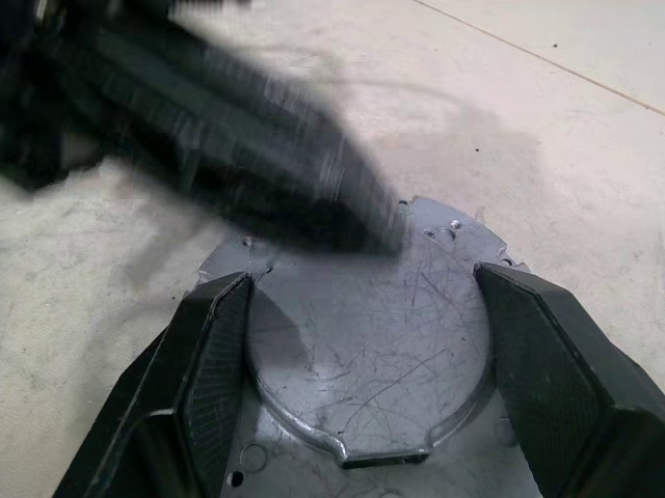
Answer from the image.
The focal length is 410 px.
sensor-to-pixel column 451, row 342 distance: 9.1 cm
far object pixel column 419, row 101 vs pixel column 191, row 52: pixel column 419, row 101
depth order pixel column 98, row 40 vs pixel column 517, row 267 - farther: pixel column 517, row 267
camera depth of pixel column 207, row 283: 9.7 cm
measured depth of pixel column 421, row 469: 7.8 cm
